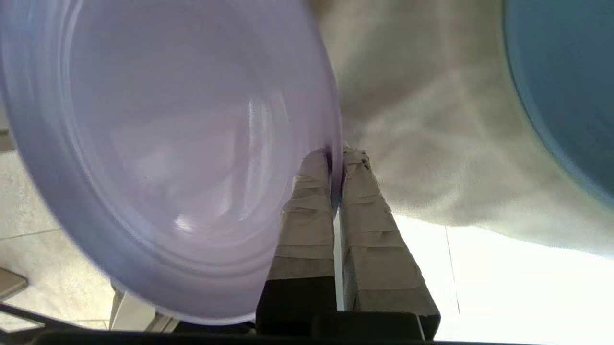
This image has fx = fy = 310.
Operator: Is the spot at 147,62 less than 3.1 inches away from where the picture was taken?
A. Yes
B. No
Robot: B
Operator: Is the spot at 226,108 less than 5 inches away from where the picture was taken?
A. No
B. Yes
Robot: A
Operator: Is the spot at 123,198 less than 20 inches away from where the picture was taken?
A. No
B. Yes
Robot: B
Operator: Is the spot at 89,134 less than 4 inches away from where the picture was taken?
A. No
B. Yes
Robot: A
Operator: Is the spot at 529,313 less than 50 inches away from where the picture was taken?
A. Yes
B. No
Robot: A
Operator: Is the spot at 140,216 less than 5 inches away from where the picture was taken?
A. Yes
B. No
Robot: B
